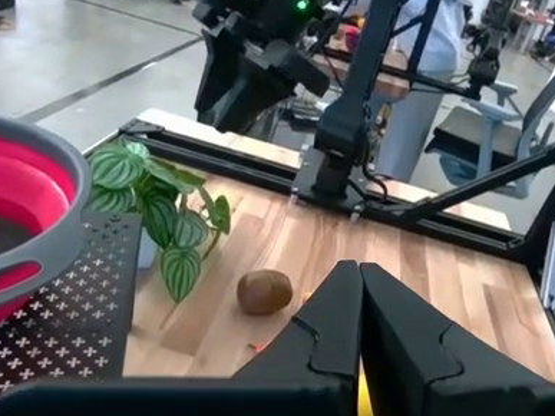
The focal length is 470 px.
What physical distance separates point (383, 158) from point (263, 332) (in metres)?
1.63

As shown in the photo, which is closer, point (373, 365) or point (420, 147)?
point (373, 365)

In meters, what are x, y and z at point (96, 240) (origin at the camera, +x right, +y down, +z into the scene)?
(-0.149, 0.027, 0.397)

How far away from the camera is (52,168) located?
357mm

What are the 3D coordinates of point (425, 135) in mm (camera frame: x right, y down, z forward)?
(653, -319, 2003)

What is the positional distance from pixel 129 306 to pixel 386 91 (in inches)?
61.84

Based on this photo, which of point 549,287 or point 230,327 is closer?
point 230,327

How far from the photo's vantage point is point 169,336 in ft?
1.64

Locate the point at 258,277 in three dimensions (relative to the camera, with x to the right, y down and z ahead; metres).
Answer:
(-0.020, 0.081, 0.544)

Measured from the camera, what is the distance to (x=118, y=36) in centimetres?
417.1

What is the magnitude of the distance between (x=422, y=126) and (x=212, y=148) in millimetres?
1338

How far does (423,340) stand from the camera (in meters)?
0.07

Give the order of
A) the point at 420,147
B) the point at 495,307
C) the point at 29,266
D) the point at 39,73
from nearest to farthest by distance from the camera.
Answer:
the point at 29,266 < the point at 495,307 < the point at 420,147 < the point at 39,73

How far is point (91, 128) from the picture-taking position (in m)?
2.66

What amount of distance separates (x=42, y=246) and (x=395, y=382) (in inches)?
9.15

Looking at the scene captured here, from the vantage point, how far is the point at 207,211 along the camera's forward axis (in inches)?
22.72

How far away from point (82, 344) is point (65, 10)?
195.66 inches

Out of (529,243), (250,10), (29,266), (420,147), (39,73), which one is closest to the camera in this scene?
(29,266)

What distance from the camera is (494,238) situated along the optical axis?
31.31 inches

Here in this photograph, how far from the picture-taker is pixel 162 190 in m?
0.53

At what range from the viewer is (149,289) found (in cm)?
55.2

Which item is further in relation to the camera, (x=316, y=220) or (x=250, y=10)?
(x=316, y=220)

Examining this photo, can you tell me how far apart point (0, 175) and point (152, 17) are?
5.00 meters
